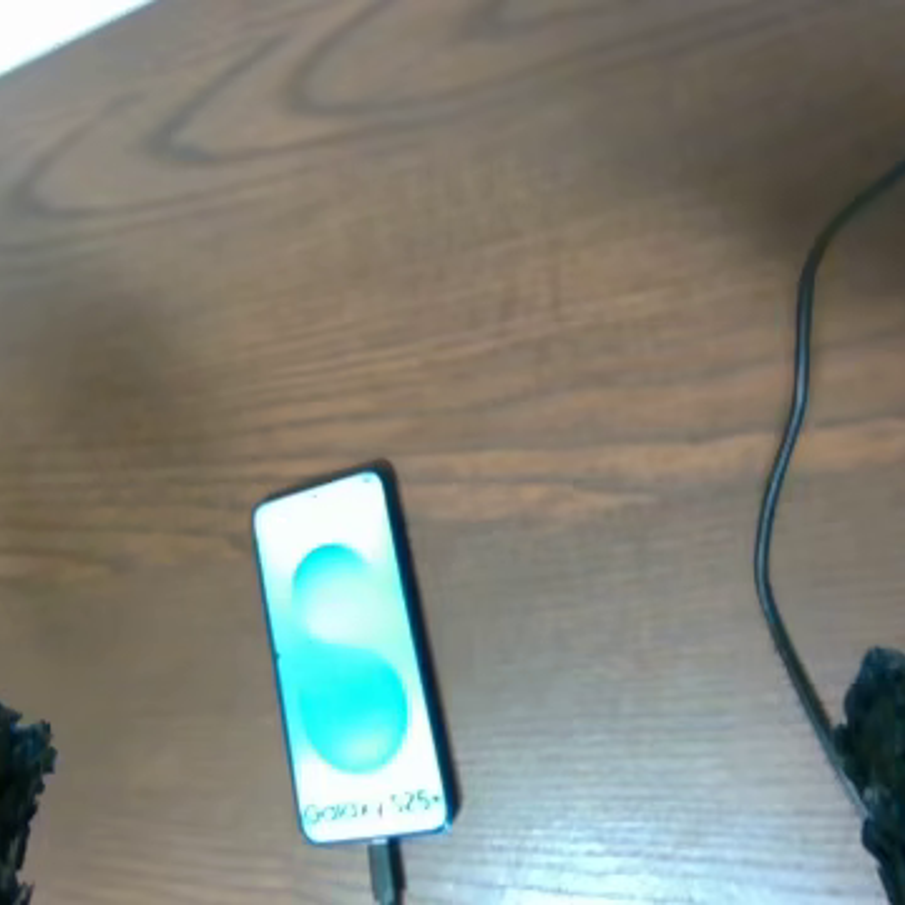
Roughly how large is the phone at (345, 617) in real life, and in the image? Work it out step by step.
Physical size ≈ 16.1 cm
Edge pixels: (323, 479), (381, 839)
Size in the image = √((381 - 323)² + (839 - 479)²) = 365 px
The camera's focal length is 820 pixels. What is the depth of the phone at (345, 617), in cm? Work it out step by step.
Depth = focal length · physical size / size in the image = 820 · 16.1 / 365 = 36.2 cm
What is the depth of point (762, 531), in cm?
31.1
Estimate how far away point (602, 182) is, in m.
0.364
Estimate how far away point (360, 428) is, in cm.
39.3
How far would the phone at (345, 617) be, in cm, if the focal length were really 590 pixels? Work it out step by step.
Depth = focal length · physical size / size in the image = 590 · 16.1 / 365 = 26.0 cm
